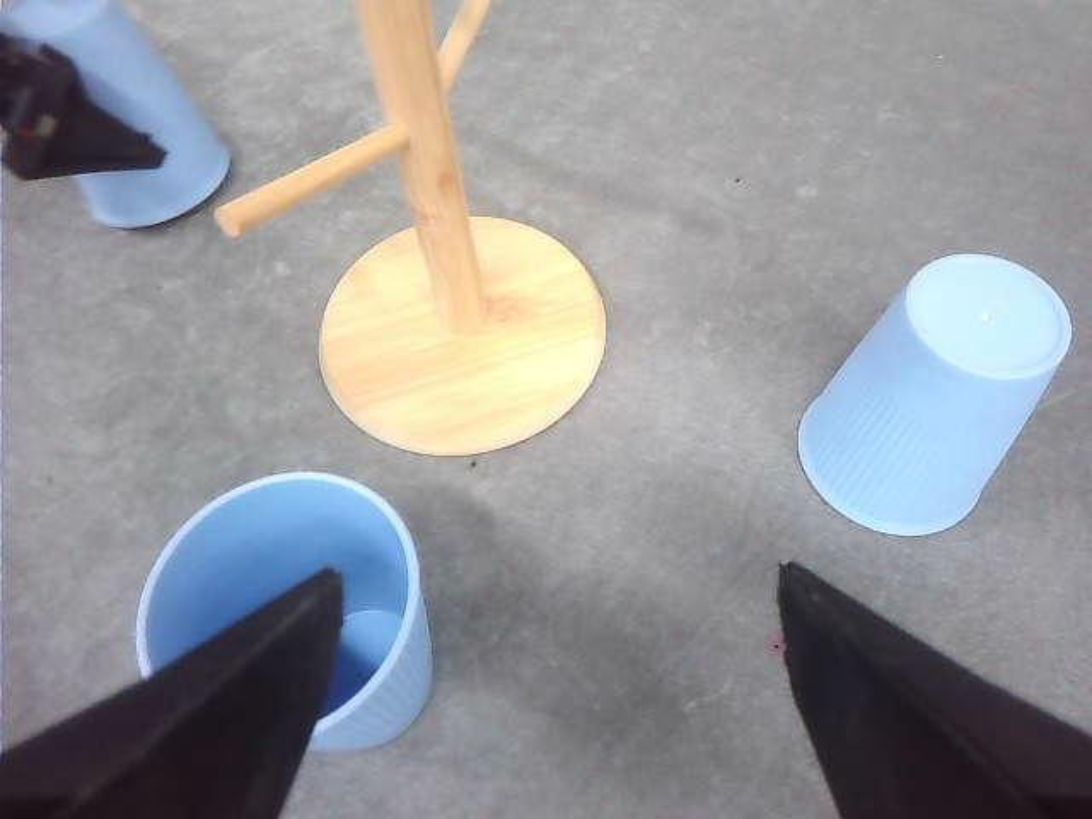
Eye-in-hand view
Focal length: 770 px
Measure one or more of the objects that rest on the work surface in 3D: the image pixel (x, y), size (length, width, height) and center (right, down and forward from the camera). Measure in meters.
- light blue plastic cup: [906, 437]; [0.068, 0.067, 0.107]; [0.154, 0.003, 0.313] m

